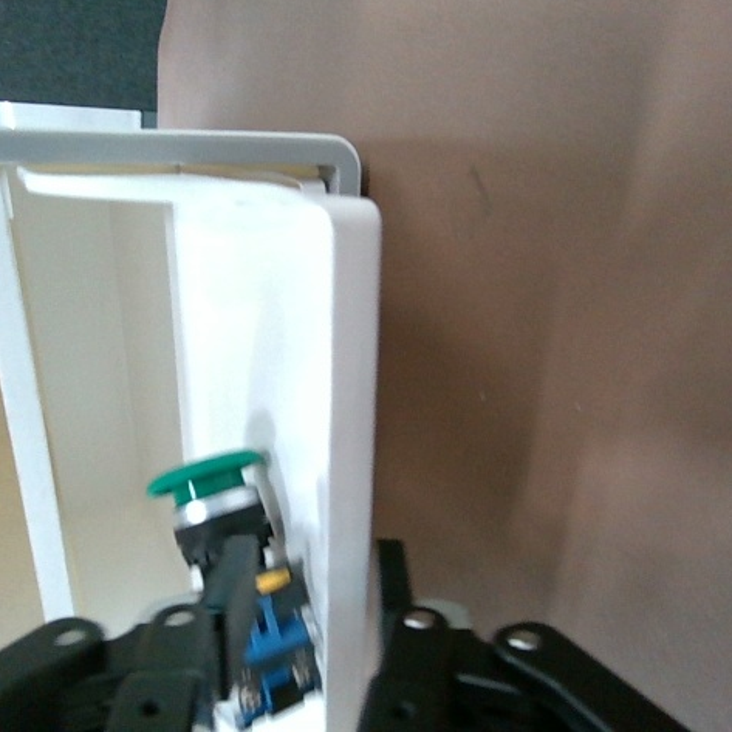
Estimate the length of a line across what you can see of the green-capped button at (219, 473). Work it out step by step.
Real size ≈ 4.1 cm
Edge pixels: (150, 496), (262, 459)
Apparent size = sqrt((262 - 150)^2 + (496 - 459)^2) = 118 px
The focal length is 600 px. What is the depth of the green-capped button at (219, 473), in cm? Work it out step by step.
Distance from the camera = focal length * real size / apparent size = 600 * 4.1 / 118 = 20.8 cm
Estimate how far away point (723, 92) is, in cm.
13.8
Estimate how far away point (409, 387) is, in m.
0.273
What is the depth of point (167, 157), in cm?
23.3
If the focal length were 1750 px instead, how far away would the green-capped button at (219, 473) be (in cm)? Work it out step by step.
Distance from the camera = focal length * real size / apparent size = 1750 * 4.1 / 118 = 60.8 cm
